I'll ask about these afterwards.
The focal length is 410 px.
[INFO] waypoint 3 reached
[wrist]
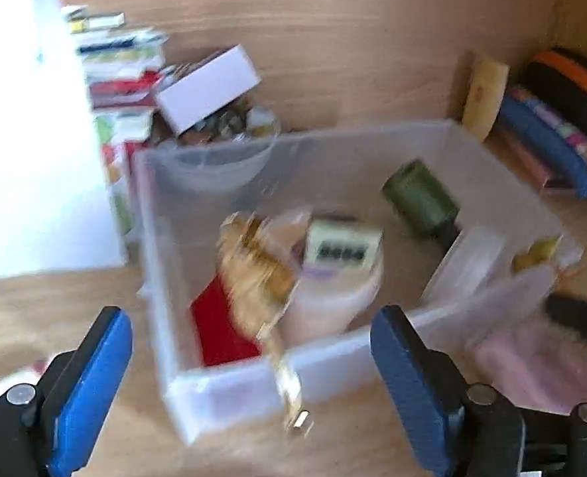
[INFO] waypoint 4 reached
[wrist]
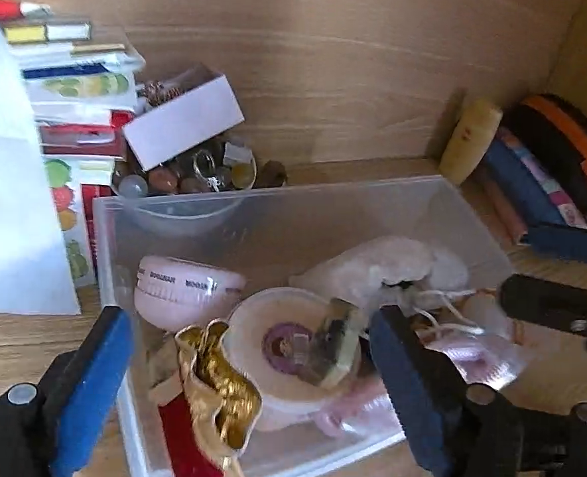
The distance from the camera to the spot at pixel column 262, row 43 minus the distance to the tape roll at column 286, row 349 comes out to 4.0in.
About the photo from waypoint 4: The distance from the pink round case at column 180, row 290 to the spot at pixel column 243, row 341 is 1.7in.
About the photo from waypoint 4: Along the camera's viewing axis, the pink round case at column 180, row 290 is 7.7in out.
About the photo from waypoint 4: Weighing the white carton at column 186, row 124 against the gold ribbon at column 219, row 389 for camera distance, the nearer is the gold ribbon.
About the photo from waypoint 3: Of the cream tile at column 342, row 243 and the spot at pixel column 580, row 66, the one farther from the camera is the spot at pixel column 580, row 66.
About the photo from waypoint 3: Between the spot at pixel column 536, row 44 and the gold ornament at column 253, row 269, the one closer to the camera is the gold ornament at column 253, row 269.
